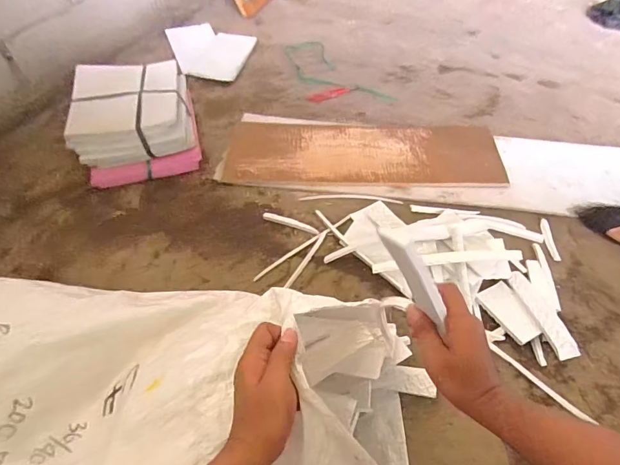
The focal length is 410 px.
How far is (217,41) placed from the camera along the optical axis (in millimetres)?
1387

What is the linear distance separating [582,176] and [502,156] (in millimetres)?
201

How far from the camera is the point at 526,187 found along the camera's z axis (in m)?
0.916

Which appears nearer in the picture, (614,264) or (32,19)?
(614,264)

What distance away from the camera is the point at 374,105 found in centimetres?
111.4

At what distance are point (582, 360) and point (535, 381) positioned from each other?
0.097 metres

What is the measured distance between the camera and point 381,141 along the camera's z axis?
1.045 metres

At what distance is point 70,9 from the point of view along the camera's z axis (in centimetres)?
114.0

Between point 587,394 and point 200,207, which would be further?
point 200,207

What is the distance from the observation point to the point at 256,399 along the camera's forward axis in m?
0.399

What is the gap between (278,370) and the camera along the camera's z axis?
0.414 metres

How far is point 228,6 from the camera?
4.887 feet

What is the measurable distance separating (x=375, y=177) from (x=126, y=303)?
57.0 cm

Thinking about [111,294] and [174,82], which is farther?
[174,82]

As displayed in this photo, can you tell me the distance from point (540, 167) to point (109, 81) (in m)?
1.079

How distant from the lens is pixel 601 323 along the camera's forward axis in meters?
0.718

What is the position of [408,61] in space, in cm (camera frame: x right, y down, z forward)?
(28.8, -49.7, 118.1)

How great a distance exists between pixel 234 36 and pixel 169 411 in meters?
1.247

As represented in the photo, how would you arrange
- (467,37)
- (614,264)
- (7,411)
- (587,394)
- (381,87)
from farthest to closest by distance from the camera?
(467,37), (381,87), (614,264), (587,394), (7,411)

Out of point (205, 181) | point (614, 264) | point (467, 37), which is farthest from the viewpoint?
point (467, 37)

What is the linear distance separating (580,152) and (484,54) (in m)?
0.445

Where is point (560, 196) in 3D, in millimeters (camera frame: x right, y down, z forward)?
(573, -82, 895)

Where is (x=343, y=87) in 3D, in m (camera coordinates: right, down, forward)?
(0.098, -0.409, 1.164)
